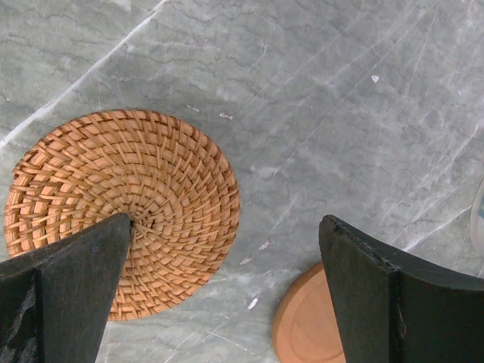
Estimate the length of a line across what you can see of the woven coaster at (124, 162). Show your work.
True span ~ 10.5 cm
Opposite edges: (34, 147), (219, 266)
Apparent span = sqrt((219 - 34)**2 + (266 - 147)**2) = 220 px
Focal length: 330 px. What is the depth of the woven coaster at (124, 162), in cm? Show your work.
Depth = focal length * true span / apparent span = 330 * 10.5 / 220 = 15.8 cm
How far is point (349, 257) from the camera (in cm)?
10.7
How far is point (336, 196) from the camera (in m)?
0.204
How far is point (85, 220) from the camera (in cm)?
14.6
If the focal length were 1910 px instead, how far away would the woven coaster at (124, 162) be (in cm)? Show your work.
Depth = focal length * true span / apparent span = 1910 * 10.5 / 220 = 91.2 cm
